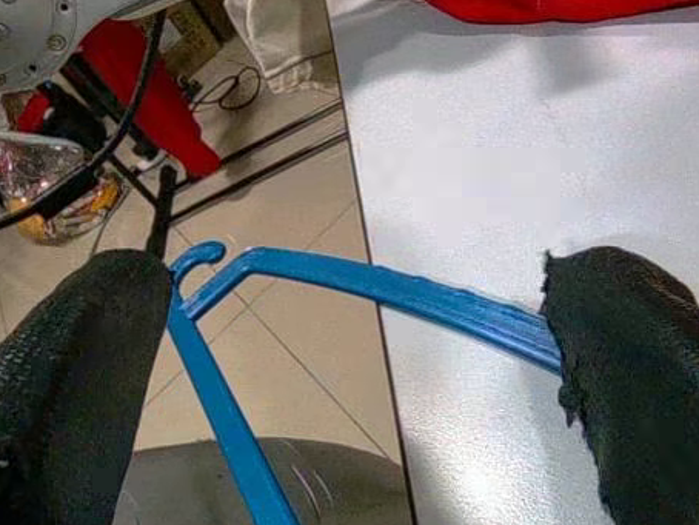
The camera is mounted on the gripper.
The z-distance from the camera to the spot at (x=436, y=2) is 20.3 centimetres.
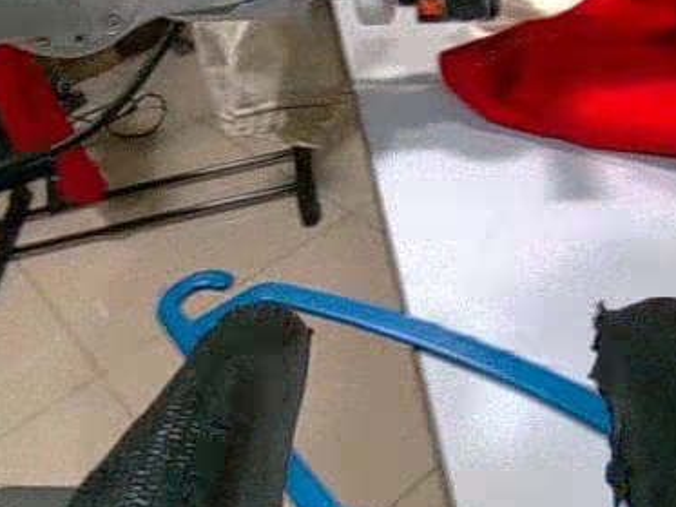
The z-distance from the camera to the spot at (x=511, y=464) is 16.3 centimetres.
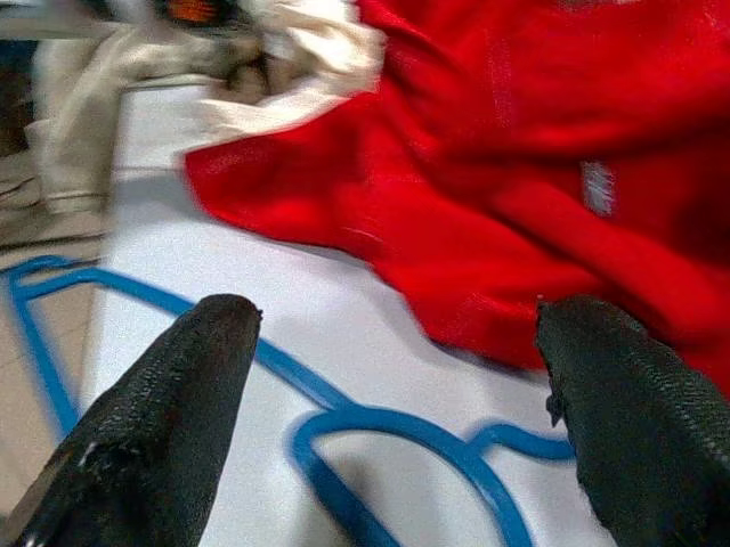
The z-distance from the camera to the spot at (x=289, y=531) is 11.5 centimetres.
